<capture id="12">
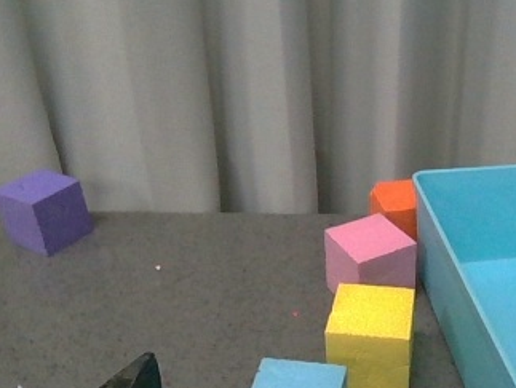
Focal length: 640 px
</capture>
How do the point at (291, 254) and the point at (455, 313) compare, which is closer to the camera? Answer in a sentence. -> The point at (455, 313) is nearer the lens.
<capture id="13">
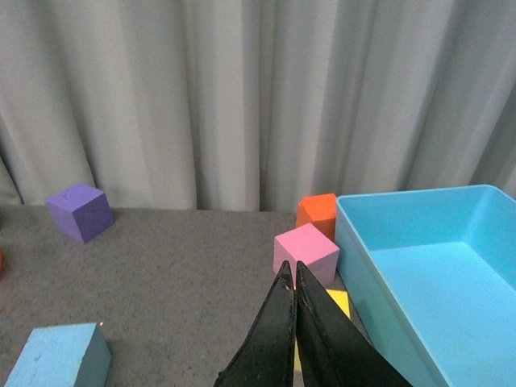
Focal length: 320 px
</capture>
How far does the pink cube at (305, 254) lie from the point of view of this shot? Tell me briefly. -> About 37.7 cm from the camera.
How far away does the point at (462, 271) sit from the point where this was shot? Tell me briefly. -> Looks like 44.1 cm.
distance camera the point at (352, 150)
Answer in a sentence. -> The point at (352, 150) sits about 57.5 cm away.
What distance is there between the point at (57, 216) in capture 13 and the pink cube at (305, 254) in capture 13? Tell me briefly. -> About 37.4 cm, straight-line.
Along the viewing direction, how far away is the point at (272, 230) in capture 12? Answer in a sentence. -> That's 68.7 cm.
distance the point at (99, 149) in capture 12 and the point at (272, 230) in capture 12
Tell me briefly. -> Just about 21.3 cm.
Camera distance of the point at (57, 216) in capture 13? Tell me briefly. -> Around 48.0 cm.
